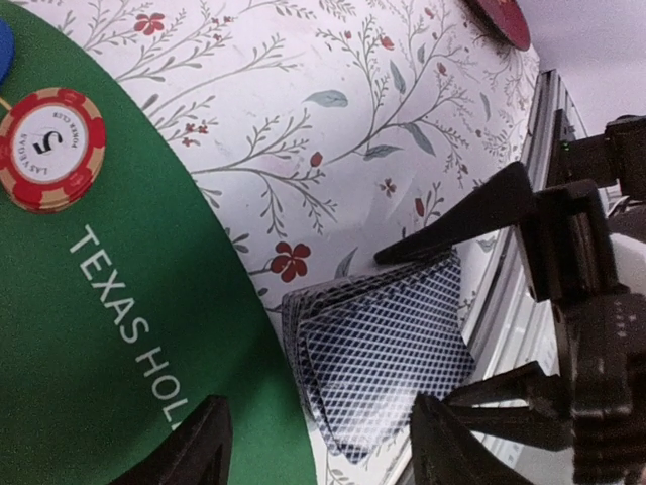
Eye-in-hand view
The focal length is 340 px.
What depth would a depth sensor at the camera report for the surface at [342, 41], in centimeters? Leave out the unit. 17.4
In this image, is the surface at [156, 395] over 20 cm away from the camera? (Y/N) N
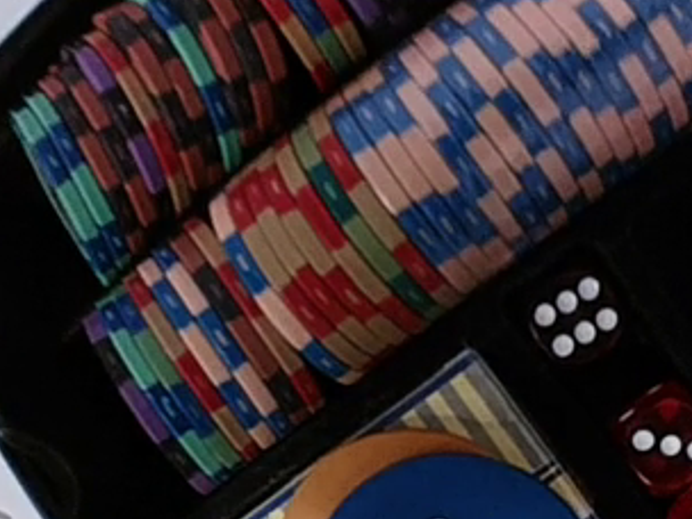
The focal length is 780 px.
What depth would a depth sensor at the camera report for the surface at [1, 48], in centimeters? Leave out the unit. 14.3
In this image, is the surface at [567, 190] over 20 cm away from the camera? (Y/N) N
